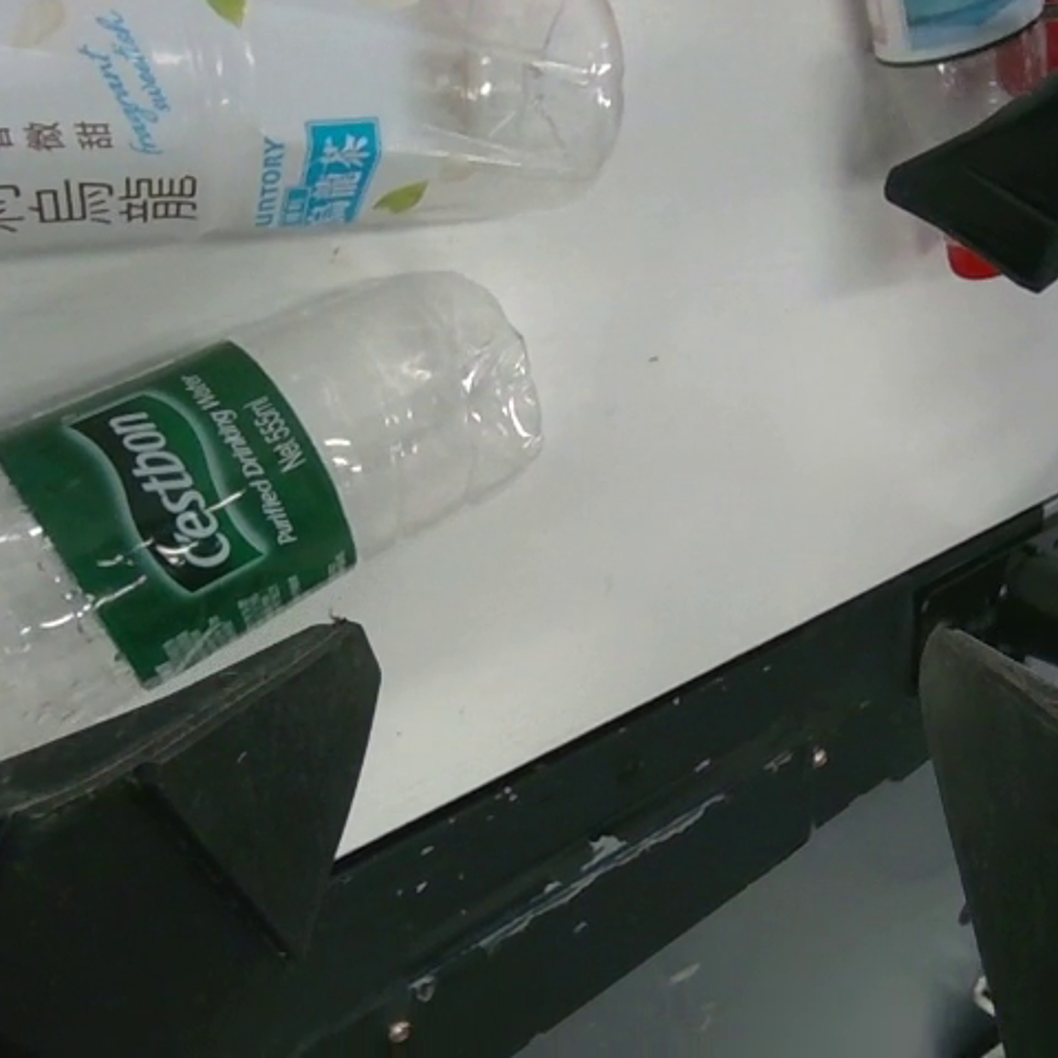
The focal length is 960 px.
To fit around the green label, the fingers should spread 5 cm.
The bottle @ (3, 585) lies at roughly 19 cm from the camera.
